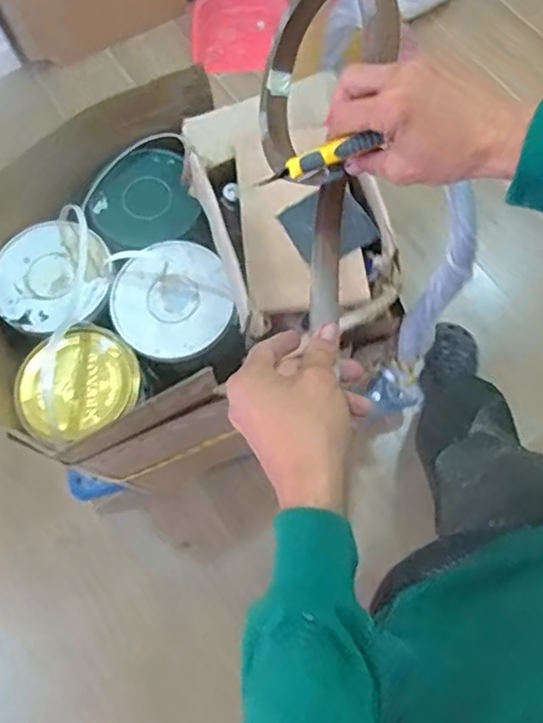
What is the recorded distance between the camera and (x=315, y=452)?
1.294ft

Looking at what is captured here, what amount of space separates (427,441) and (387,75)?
1031 mm

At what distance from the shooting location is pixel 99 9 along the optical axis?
1.583 metres

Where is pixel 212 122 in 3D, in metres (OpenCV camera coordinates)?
(-0.083, -0.340, 0.870)

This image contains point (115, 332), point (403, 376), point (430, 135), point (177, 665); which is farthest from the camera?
point (177, 665)

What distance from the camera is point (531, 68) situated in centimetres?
162.0

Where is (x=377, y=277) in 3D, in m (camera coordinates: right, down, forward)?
(0.136, -0.112, 0.818)

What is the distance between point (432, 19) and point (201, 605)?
1.518 metres

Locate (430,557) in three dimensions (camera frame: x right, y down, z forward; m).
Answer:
(0.133, 0.158, 0.568)

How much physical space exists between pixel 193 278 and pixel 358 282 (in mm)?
244

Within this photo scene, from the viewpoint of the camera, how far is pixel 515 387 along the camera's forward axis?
1.477 m

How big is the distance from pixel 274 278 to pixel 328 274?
0.977 feet

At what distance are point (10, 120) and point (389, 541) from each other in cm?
143.9

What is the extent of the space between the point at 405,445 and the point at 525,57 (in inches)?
42.35

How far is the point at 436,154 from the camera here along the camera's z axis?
1.335 feet

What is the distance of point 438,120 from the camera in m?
0.394

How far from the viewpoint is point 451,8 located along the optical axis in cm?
164.6

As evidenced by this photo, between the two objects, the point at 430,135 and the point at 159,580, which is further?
the point at 159,580

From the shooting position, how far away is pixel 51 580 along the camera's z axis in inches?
53.74

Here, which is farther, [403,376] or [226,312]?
[403,376]

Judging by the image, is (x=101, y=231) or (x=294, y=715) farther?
(x=101, y=231)

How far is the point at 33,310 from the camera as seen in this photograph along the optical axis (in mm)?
906

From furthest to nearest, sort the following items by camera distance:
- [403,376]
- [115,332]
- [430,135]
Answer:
[403,376] > [115,332] > [430,135]
